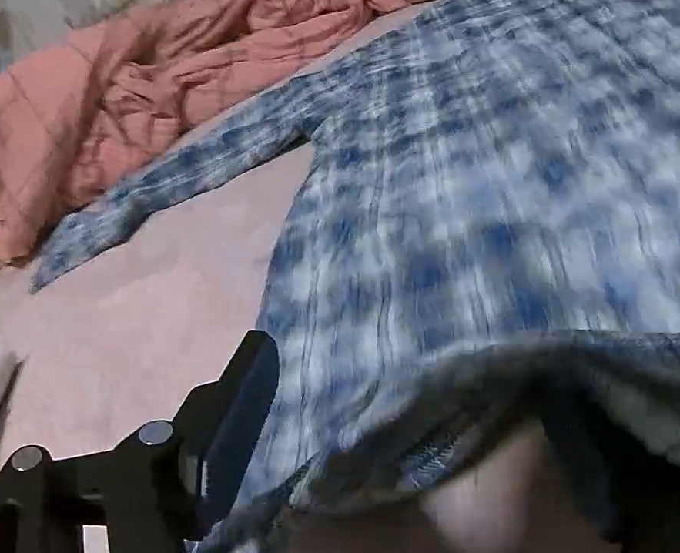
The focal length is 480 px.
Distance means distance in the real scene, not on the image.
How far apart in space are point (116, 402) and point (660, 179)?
33.9 cm

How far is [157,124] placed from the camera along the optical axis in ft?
2.165

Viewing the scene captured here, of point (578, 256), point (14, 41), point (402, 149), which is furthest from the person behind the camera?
point (14, 41)

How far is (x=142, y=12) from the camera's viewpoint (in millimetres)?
671

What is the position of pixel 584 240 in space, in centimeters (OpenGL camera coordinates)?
(10.5, 1.3, -18.4)

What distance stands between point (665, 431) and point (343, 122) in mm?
384

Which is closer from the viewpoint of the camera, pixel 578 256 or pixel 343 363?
pixel 578 256

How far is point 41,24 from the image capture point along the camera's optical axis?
1.276 meters

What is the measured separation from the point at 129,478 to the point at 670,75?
1.148 feet

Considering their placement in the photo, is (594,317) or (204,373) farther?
(204,373)

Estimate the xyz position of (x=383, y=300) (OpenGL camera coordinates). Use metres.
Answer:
(0.020, -0.011, -0.220)

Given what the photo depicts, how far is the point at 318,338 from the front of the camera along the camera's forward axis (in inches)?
8.90

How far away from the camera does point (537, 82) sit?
318mm

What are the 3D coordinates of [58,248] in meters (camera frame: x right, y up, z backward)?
(-0.359, 0.024, -0.524)

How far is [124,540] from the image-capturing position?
55 millimetres

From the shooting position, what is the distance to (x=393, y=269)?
9.14 inches

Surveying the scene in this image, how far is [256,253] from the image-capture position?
0.327m

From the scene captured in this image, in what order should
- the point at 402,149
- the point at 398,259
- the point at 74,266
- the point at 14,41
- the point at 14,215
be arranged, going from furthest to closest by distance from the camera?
the point at 14,41 > the point at 14,215 > the point at 74,266 > the point at 402,149 > the point at 398,259

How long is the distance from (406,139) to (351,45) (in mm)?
378

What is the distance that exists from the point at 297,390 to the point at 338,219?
0.117 metres

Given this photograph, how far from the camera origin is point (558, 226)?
197 millimetres

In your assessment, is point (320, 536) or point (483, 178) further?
point (483, 178)

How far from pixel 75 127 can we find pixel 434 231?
1.998 ft
